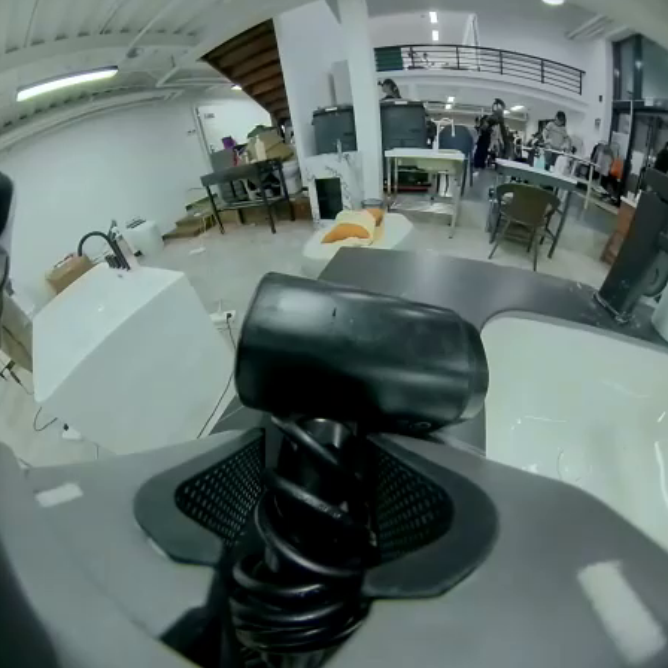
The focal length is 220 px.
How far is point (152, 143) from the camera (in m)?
2.73
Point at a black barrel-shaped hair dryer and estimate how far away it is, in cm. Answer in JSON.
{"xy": [358, 346], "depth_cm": 9.3}
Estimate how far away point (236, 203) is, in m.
2.93
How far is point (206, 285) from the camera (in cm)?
207.4
